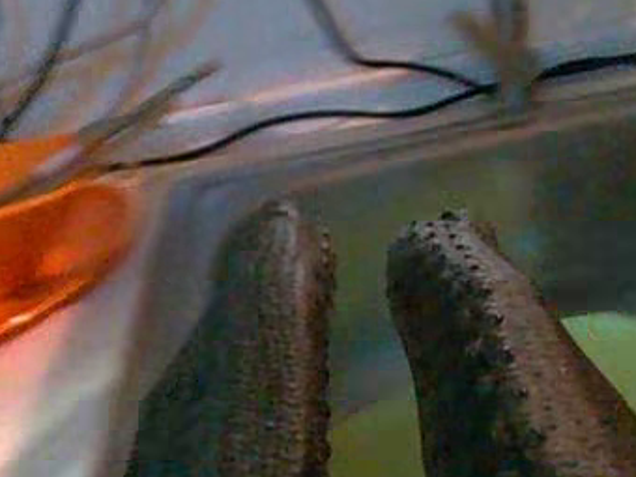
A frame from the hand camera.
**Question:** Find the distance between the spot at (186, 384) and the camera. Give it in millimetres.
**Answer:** It's 69 millimetres away.

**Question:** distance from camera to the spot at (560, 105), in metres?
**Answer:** I'd say 0.537 metres.

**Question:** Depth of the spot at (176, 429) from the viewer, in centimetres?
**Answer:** 6.5 centimetres from the camera.

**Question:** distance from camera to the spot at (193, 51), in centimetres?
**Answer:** Roughly 55.1 centimetres from the viewpoint.

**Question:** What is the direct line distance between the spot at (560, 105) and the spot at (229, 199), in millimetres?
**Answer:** Straight line: 248 millimetres.

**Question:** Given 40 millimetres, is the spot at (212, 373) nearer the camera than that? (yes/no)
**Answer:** No.

